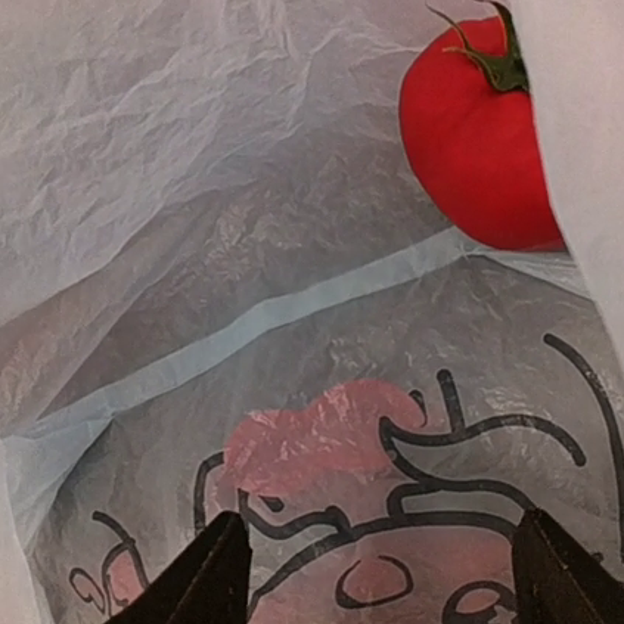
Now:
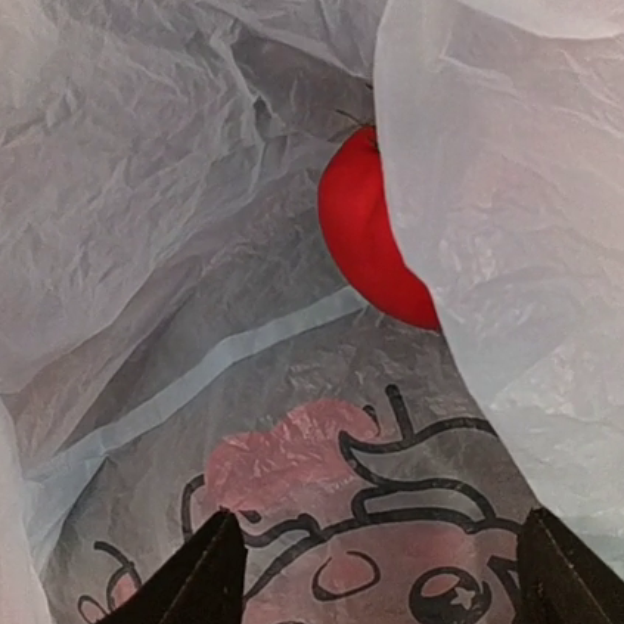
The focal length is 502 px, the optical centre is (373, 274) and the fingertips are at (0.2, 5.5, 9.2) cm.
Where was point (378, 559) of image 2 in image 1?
[412, 567]
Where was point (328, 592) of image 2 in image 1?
[353, 599]
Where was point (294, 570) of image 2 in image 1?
[316, 569]
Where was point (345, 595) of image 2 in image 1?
[372, 604]
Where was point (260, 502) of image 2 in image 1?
[284, 488]
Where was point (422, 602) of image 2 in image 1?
[456, 619]
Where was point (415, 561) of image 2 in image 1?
[453, 572]
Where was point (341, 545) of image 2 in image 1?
[372, 546]
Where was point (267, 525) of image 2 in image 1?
[290, 516]
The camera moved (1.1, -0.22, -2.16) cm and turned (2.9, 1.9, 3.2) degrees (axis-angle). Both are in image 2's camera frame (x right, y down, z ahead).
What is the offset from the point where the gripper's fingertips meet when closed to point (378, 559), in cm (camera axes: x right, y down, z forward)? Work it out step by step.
In image 1: (412, 567)
Lens distortion: significant, but it mostly cancels in the depth
Without the rotation = (412, 567) rotated by (-2.9, -1.9, -3.2) degrees = (414, 599)
Parallax in y = 599 - 559 = 40 px
Pixels from centre = 599 - 274 = 325 px
Depth = (focal length · move down - pixels from centre · move ahead) / parallax = (502 · (-0.22) - 325 · (-2.16)) / 40 = (-110.44 - (-702)) / 40 = 591.56 / 40 = 14.8 cm
Right of the camera ≈ 0.2 cm
Down from the camera ≈ 9.5 cm
From the fingertips = (right, down, depth) - fingertips = (0.2, 9.5, 14.8) - (0.2, 5.5, 9.2) = (0.0, 4.0, 5.6) cm
Between the fingers? no
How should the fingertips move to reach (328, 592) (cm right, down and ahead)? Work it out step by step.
In image 1: (353, 599)
Lens distortion: significant, but it mostly cancels in the depth
Without the rotation = (353, 599) rotated by (-2.9, -1.9, -3.2) degrees = (355, 638)
Parallax in y = 638 - 592 = 46 px
Pixels from centre = 638 - 274 = 364 px
Depth = (focal length · move down - pixels from centre · move ahead) / parallax = (502 · (-0.22) - 364 · (-2.16)) / 46 = (-110.44 - (-786.24)) / 46 = 675.8 / 46 = 14.7 cm
Right of the camera ≈ -1.5 cm
Down from the camera ≈ 10.9 cm
From the fingertips = (right, down, depth) - fingertips = (-1.5, 10.9, 14.7) - (0.2, 5.5, 9.2) = (-1.7, 5.4, 5.5) cm
Between the fingers? no
